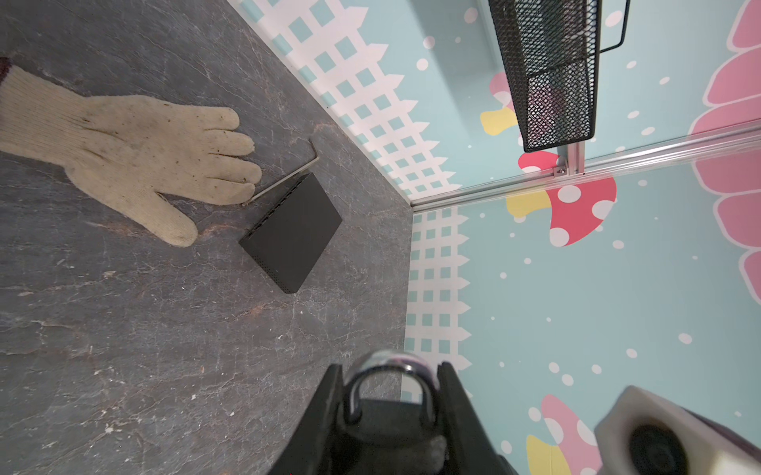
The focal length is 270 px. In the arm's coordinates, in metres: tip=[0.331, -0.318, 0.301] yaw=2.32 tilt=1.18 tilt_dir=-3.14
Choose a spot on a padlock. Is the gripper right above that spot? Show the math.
Padlock: pixel (389, 415)
Where the gripper would land: (102, 343)
Gap right in the image ~ -0.013 m, after correcting for the viewing angle (in raw pixels, the point is right of the landing spot)
Gap up in the image ~ -0.004 m
Image right, in the arm's axes = (cos(yaw), sin(yaw)) = (cos(2.32), sin(2.32)) = (-0.681, 0.732)
Image up, in the arm's axes = (-sin(yaw), cos(yaw)) = (-0.732, -0.681)
Move = gap right * image right + gap up * image up = -0.013 * (-0.681, 0.732) + (-0.004) * (-0.732, -0.681) = (0.012, -0.007) m
Target = tip + move = (0.331, -0.318) + (0.012, -0.007) = (0.343, -0.325) m
Length of the move = sqrt(0.012**2 + (-0.007)**2) = 0.014 m
Lined up (within 0.02 m)? 0.014 < 0.02, so yes
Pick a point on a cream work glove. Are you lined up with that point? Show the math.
Cream work glove: pixel (123, 152)
Where the gripper would land: (102, 343)
Gap right in the image ~ -0.024 m, after correcting for the viewing angle (in raw pixels, the point is right of the landing spot)
Gap up in the image ~ 0.163 m
Image right, in the arm's axes = (cos(yaw), sin(yaw)) = (cos(2.32), sin(2.32)) = (-0.681, 0.732)
Image up, in the arm's axes = (-sin(yaw), cos(yaw)) = (-0.732, -0.681)
Move = gap right * image right + gap up * image up = -0.024 * (-0.681, 0.732) + 0.163 * (-0.732, -0.681) = (-0.103, -0.129) m
Target = tip + move = (0.331, -0.318) + (-0.103, -0.129) = (0.228, -0.447) m
Length of the move = sqrt((-0.103)**2 + (-0.129)**2) = 0.165 m
Lined up (within 0.02 m)? 0.165 >= 0.02, so no
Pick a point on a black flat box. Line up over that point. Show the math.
Black flat box: pixel (292, 235)
Where the gripper would land: (102, 343)
Gap right in the image ~ 0.167 m
Gap up in the image ~ 0.127 m
Image right, in the arm's axes = (cos(yaw), sin(yaw)) = (cos(2.32), sin(2.32)) = (-0.681, 0.732)
Image up, in the arm's axes = (-sin(yaw), cos(yaw)) = (-0.732, -0.681)
Move = gap right * image right + gap up * image up = 0.167 * (-0.681, 0.732) + 0.127 * (-0.732, -0.681) = (-0.207, 0.036) m
Target = tip + move = (0.331, -0.318) + (-0.207, 0.036) = (0.124, -0.282) m
Length of the move = sqrt((-0.207)**2 + 0.036**2) = 0.210 m
Lined up to begin with (within 0.02 m)? 0.210 >= 0.02, so no
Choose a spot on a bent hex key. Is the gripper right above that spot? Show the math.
Bent hex key: pixel (288, 177)
Where the gripper would land: (102, 343)
Gap right in the image ~ 0.165 m
Gap up in the image ~ 0.220 m
Image right, in the arm's axes = (cos(yaw), sin(yaw)) = (cos(2.32), sin(2.32)) = (-0.681, 0.732)
Image up, in the arm's axes = (-sin(yaw), cos(yaw)) = (-0.732, -0.681)
Move = gap right * image right + gap up * image up = 0.165 * (-0.681, 0.732) + 0.220 * (-0.732, -0.681) = (-0.273, -0.029) m
Target = tip + move = (0.331, -0.318) + (-0.273, -0.029) = (0.058, -0.347) m
Length of the move = sqrt((-0.273)**2 + (-0.029)**2) = 0.275 m
Lined up (within 0.02 m)? 0.275 >= 0.02, so no
